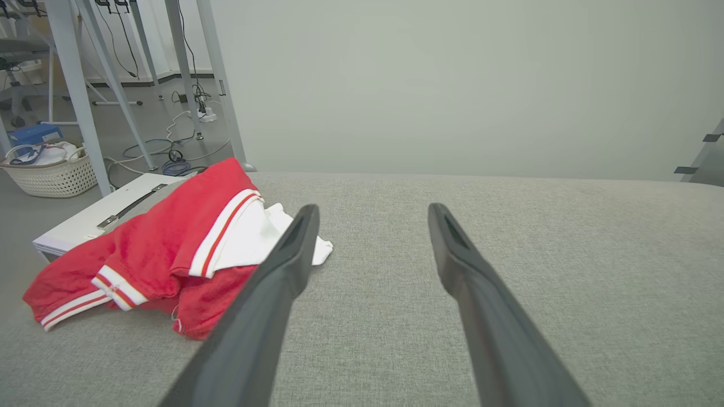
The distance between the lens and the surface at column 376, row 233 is 322 millimeters.
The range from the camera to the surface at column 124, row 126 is 1708 millimeters.
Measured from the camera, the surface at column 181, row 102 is 2128 millimeters away.
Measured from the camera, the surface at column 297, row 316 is 238 millimeters away.
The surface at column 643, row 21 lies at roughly 503 millimeters from the camera.
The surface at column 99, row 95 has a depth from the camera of 1972 millimeters.
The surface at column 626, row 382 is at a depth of 193 millimeters.
